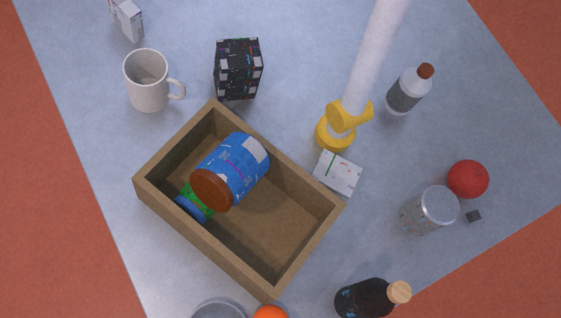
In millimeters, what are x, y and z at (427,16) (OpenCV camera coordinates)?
(353, -341, 1157)

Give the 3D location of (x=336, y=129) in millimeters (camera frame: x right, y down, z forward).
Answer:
(103, -55, 902)

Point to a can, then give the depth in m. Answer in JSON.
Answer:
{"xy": [428, 211], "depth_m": 0.860}

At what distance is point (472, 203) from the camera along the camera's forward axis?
100.5 cm

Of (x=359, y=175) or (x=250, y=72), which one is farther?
(x=359, y=175)

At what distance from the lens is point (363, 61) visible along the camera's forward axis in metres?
0.75

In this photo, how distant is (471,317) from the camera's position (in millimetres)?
1814

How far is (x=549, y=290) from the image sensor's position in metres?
1.91

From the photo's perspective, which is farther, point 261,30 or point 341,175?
point 261,30

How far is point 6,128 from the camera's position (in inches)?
68.55

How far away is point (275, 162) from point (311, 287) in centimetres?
23.9

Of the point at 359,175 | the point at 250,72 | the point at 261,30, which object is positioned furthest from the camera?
the point at 261,30

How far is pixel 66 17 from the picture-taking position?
0.98 meters

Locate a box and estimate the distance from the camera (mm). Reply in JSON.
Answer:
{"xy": [125, 15], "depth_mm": 917}

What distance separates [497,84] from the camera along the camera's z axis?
3.687 ft

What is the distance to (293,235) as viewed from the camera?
0.91 m

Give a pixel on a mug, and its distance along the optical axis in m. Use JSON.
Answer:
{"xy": [149, 72], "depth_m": 0.950}

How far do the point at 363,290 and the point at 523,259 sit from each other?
1.46 meters

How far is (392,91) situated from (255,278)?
1.611 ft

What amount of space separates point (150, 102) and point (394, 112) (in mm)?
507

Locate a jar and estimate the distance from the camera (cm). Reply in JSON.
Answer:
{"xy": [229, 171], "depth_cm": 74.9}
